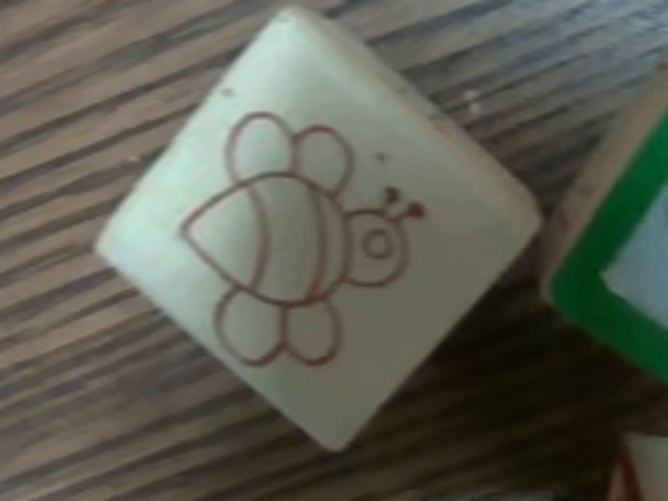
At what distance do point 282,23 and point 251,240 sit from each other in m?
0.02

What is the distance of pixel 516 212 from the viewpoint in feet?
0.26

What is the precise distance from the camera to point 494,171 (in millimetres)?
85

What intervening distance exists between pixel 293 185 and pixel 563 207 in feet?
0.11

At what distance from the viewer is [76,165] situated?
0.12 meters

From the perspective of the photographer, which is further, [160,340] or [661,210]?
[160,340]

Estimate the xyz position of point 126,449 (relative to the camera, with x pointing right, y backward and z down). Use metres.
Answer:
(-0.026, -0.124, 0.026)

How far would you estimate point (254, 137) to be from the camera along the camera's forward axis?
0.08 m

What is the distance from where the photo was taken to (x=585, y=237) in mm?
78

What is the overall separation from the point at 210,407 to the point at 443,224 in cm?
5.3

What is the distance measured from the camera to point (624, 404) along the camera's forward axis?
109mm

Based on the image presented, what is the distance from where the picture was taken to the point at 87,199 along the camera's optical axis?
0.12 m

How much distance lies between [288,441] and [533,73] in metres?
0.06

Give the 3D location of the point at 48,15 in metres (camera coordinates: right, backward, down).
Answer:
(-0.034, -0.117, -0.029)

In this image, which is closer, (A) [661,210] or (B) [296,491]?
(A) [661,210]

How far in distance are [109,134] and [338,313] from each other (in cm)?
4.8

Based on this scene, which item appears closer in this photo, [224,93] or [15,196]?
[224,93]

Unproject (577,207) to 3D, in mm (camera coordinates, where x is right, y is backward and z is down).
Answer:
(24, -86, -4)

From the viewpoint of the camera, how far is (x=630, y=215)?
7.7cm

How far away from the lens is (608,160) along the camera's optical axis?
3.46 inches
